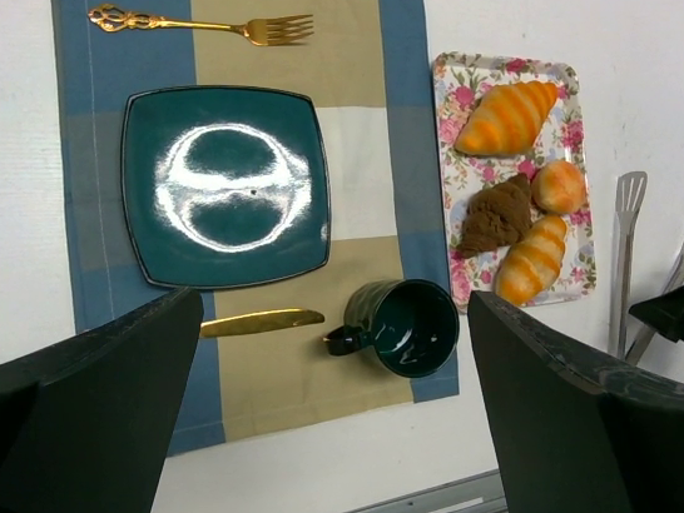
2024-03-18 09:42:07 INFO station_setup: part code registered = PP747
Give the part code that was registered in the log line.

The registered part code is PP747.

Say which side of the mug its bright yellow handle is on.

The handle is dark, on the left.

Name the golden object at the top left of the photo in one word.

Fork

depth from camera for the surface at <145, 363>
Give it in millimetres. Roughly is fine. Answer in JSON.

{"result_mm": 113}

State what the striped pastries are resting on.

The striped pastries are on a floral tray.

